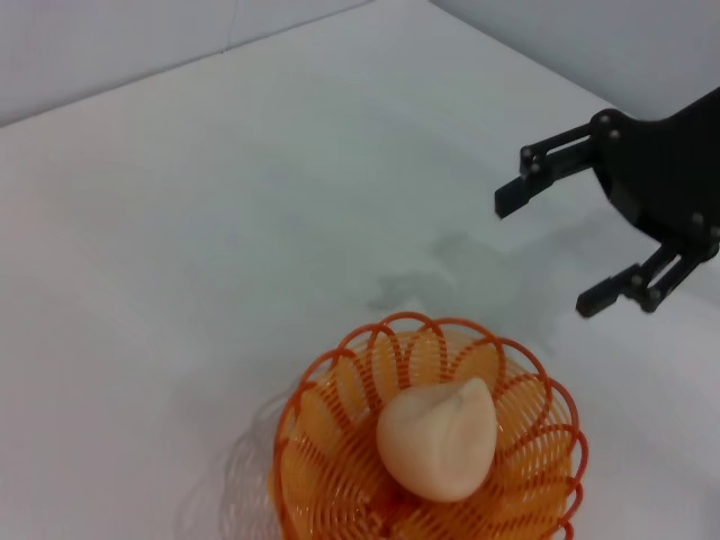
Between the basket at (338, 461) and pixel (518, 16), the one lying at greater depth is pixel (518, 16).
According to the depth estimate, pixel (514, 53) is 83 cm from the camera.
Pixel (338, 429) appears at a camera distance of 40 cm.
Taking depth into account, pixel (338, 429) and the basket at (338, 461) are 2 cm apart.
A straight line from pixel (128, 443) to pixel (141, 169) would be 23 cm long.
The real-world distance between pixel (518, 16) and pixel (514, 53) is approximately 4 cm.
